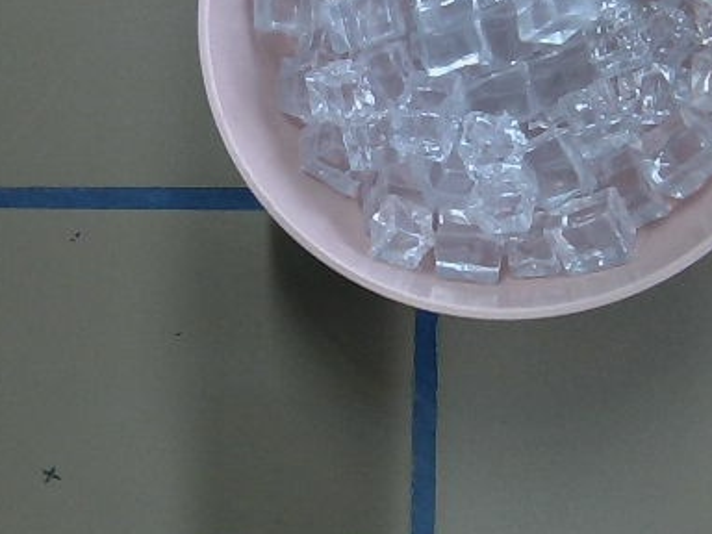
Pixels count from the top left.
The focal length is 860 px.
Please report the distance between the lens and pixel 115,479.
About 38.6 cm

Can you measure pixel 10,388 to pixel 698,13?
About 32.8 cm

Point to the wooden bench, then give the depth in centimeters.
This image doesn't seem to have a wooden bench in it.

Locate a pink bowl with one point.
308,227

